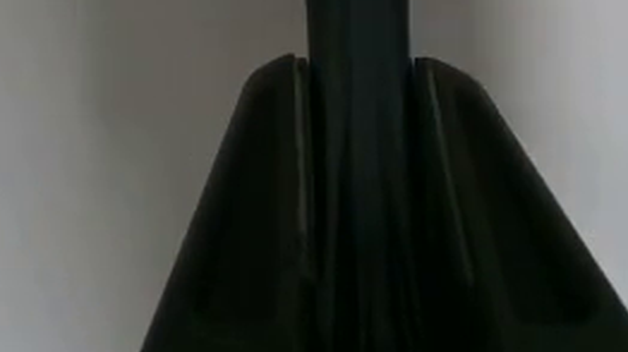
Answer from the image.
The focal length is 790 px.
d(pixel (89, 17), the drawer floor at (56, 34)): 0.4 inches
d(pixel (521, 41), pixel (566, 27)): 0.5 inches
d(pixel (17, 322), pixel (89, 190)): 1.4 inches
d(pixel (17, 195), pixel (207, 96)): 2.1 inches
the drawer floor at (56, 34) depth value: 7.5 inches
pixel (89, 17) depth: 7.5 inches
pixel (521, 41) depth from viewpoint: 7.4 inches
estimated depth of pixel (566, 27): 7.4 inches
